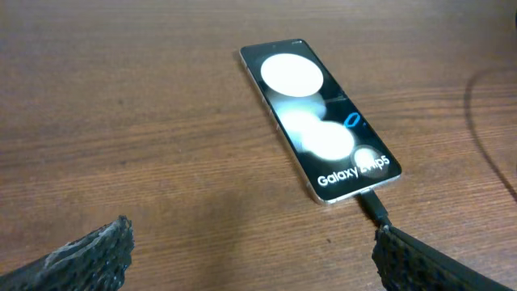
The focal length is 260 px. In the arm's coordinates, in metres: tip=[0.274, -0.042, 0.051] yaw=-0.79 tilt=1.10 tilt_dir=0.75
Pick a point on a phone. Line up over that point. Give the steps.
Phone: at (347, 162)
Where the gripper would land: (249, 274)
Error right in the picture: about 0.069 m
Error up in the picture: about 0.074 m
Picture right, in the arm's axes = (cos(yaw), sin(yaw)) = (cos(-0.79), sin(-0.79)) = (0.704, -0.710)
Picture up, in the arm's axes = (-sin(yaw), cos(yaw)) = (0.710, 0.704)
Move = error right * picture right + error up * picture up = 0.069 * (0.704, -0.710) + 0.074 * (0.710, 0.704) = (0.101, 0.003) m
Goal = tip + move = (0.274, -0.042) + (0.101, 0.003) = (0.375, -0.039) m
Distance to move = sqrt(0.101^2 + 0.003^2) = 0.101 m
Lined up before moving (within 0.02 m)? 0.101 >= 0.02, so no
